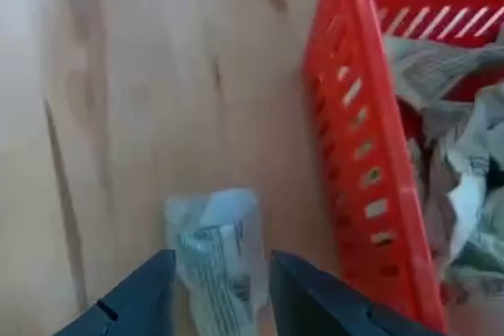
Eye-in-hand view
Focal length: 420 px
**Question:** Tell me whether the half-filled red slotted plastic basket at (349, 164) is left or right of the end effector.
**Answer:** right

